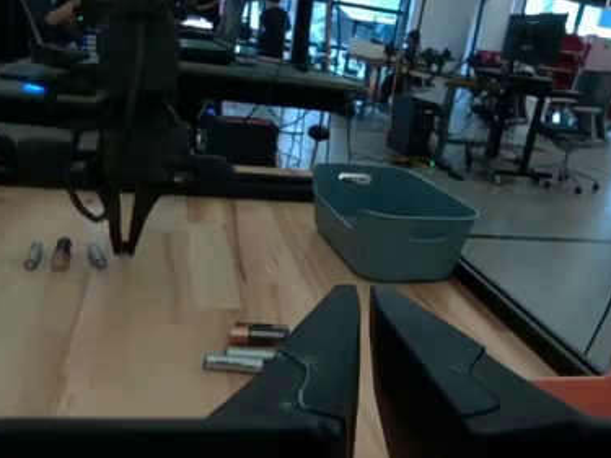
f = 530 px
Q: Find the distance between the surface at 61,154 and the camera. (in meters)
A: Estimated at 0.443 metres.
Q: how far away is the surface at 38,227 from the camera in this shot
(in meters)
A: 0.578 metres.
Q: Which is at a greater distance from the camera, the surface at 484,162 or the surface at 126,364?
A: The surface at 484,162 is further.
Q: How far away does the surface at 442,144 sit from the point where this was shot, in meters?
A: Estimated at 4.621 metres.
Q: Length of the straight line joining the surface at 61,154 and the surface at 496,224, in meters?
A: They're about 3.444 metres apart.
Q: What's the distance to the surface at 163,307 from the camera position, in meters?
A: Depth: 0.458 metres.
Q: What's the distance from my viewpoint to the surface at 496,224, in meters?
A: The depth is 3.549 metres.
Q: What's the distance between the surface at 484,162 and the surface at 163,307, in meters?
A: Looks like 4.554 metres.
